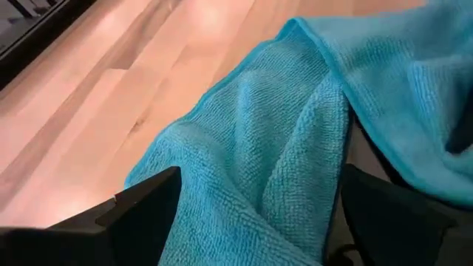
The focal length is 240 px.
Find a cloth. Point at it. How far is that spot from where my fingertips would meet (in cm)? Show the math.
Where the fingertips would meet: pixel (260, 177), depth ~ 11.0 cm
Cloth: pixel (255, 145), depth ~ 13.1 cm
Ahead = object depth - fingertip depth = 13.1 - 11.0 = 2.1 cm
Right of the fingertips ~ -0.1 cm
Down from the fingertips ~ -1.4 cm
Straight-line distance = sqrt(ahead**2 + right**2 + down**2) = sqrt(2.1**2 + (-0.1)**2 + (-1.4)**2) = 2.5 cm
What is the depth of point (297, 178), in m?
0.115
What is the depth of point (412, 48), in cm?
13.2
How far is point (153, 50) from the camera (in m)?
0.229
